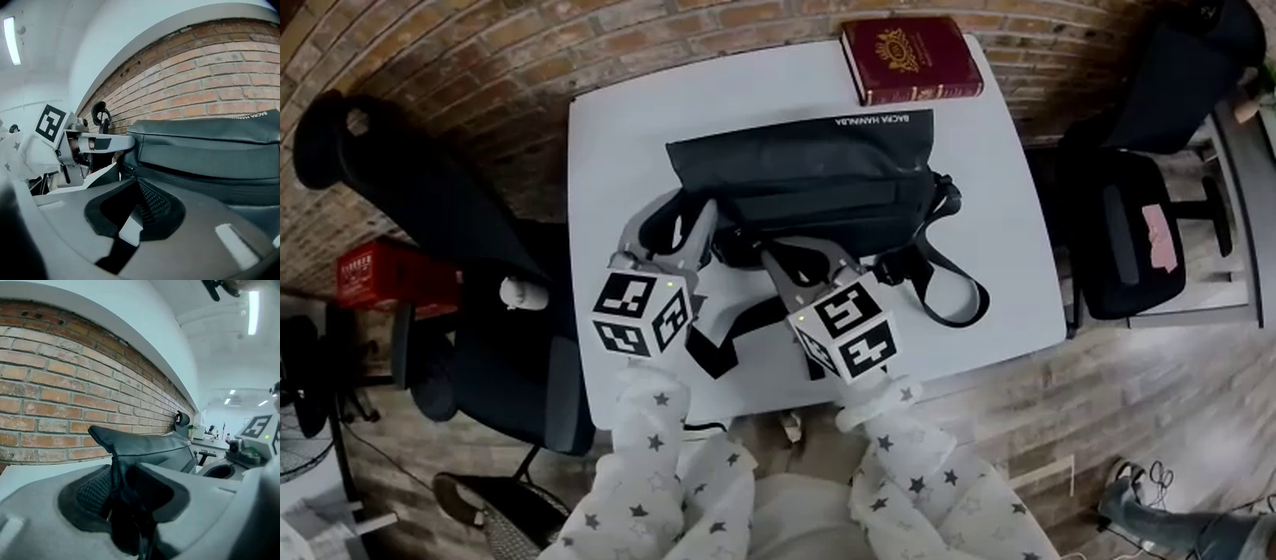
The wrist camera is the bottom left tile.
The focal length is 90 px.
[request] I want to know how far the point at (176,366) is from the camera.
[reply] 30.7 inches, roughly.
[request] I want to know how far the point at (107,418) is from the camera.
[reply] 17.0 inches, roughly.
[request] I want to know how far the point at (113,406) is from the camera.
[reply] 18.0 inches, roughly.
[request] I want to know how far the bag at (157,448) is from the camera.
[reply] 5.8 inches, roughly.
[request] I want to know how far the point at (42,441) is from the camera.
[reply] 8.4 inches, roughly.
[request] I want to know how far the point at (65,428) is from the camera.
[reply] 11.1 inches, roughly.
